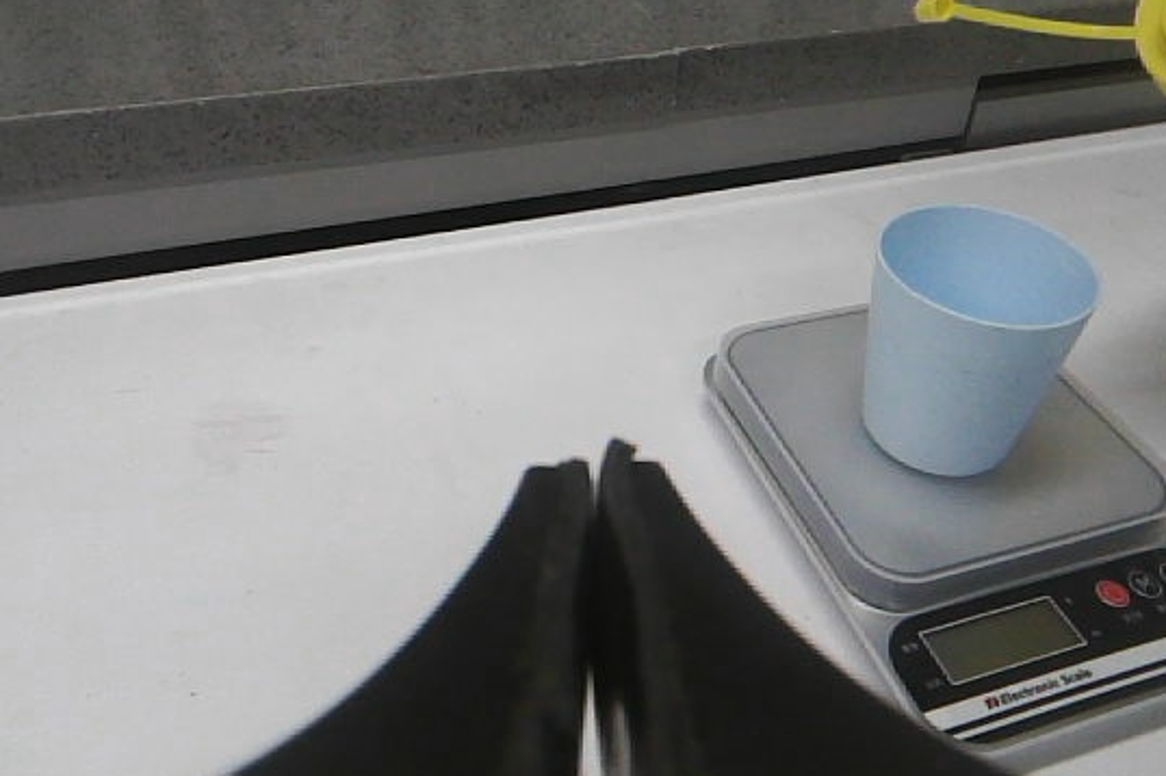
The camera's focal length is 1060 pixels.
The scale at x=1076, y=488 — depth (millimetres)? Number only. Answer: 407
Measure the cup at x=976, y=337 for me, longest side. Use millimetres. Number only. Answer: 102
